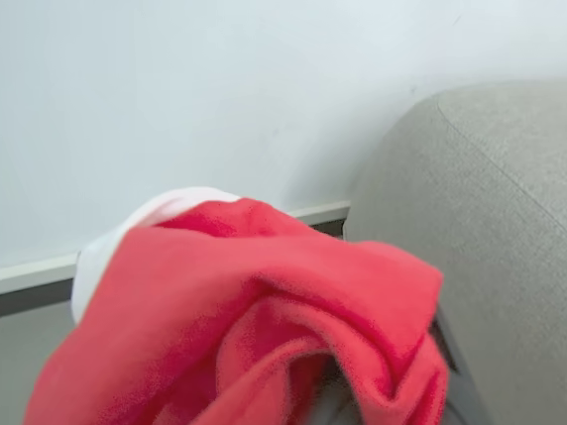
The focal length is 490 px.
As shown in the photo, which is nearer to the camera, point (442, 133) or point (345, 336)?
point (345, 336)

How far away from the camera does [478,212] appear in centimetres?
42.2

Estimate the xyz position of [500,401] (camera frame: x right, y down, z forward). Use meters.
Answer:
(0.199, 0.176, 0.408)

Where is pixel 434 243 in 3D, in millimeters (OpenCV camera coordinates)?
(148, 29, 462)

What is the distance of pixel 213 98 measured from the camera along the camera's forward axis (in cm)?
54.4

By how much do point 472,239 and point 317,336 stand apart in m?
0.383

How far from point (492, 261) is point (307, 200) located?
1.161 feet

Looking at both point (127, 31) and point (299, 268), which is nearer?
point (299, 268)

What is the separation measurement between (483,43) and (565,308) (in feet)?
1.460

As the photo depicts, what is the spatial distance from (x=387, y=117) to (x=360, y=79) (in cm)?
8.8

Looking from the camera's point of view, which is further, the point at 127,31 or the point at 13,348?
the point at 13,348

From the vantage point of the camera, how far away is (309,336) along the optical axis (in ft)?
0.262

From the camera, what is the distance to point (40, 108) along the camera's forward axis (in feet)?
1.562

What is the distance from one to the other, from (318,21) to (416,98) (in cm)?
21.0

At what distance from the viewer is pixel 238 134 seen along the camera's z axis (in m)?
0.589

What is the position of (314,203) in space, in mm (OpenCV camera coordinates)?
(47, -13, 734)

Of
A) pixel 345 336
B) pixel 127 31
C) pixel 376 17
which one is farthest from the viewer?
pixel 376 17

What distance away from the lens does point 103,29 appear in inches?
17.86

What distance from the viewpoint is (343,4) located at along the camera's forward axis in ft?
1.750

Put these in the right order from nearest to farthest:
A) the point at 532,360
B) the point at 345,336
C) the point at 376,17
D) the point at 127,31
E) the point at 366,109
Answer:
the point at 345,336 < the point at 532,360 < the point at 127,31 < the point at 376,17 < the point at 366,109

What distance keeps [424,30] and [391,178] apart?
0.219 m

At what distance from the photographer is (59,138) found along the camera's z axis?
0.502 m

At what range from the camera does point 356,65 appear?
59.4 centimetres
